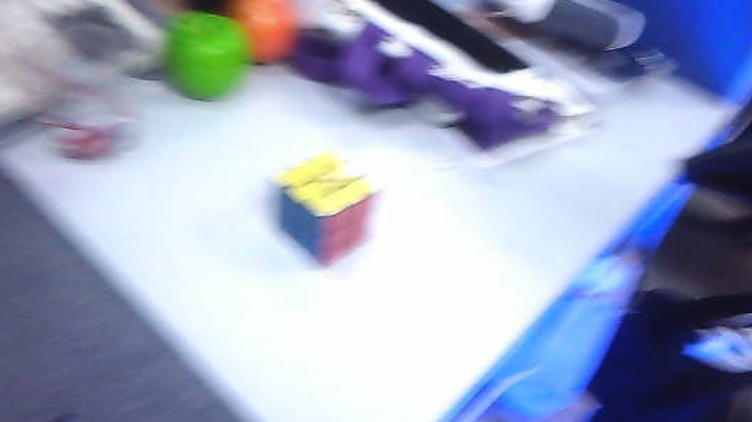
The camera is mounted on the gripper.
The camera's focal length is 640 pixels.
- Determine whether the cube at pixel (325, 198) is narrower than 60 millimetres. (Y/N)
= N
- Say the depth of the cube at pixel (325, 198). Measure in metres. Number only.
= 0.465
